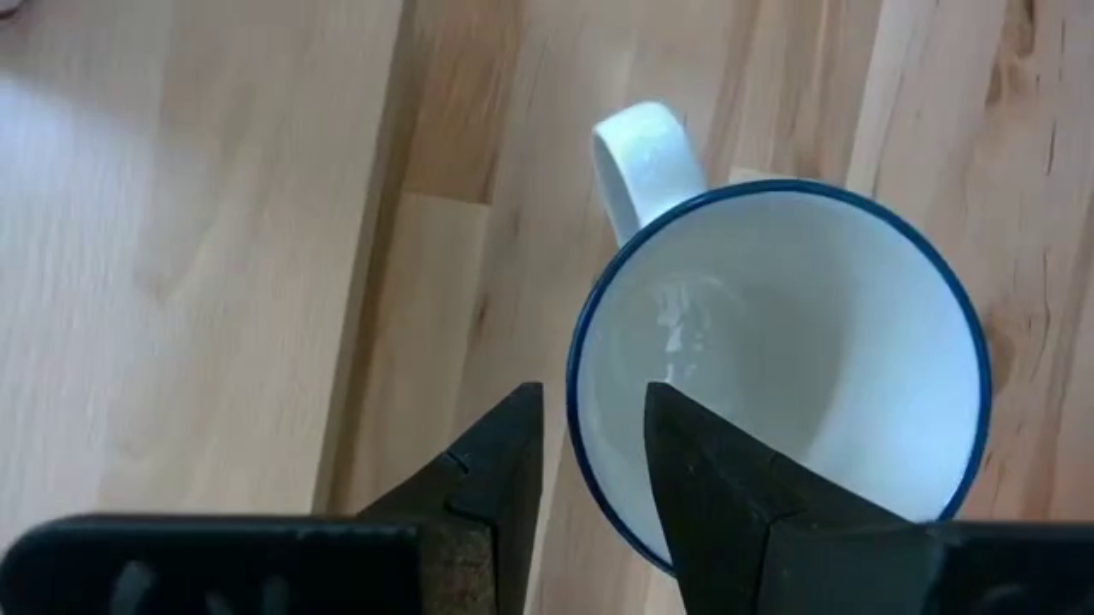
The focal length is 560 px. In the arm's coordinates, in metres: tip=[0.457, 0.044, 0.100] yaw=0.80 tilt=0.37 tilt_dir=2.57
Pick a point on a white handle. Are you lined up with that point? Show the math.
White handle: at (643, 156)
Where the gripper would land: (602, 407)
Offset right in the image ≈ 0.010 m
Offset up in the image ≈ 0.054 m
Image right, in the arm's axes = (cos(yaw), sin(yaw)) = (cos(0.80), sin(0.80)) = (0.697, 0.717)
Image up, in the arm's axes = (-sin(yaw), cos(yaw)) = (-0.717, 0.697)
Move = offset right × image right + offset up × image up = 0.010 × (0.697, 0.717) + 0.054 × (-0.717, 0.697) = (-0.032, 0.045) m
Goal = tip + move = (0.457, 0.044) + (-0.032, 0.045) = (0.425, 0.089) m
Distance to move = √((-0.032)² + 0.045²) = 0.055 m
Lined up (within 0.02 m)? 0.055 ≥ 0.02, so no
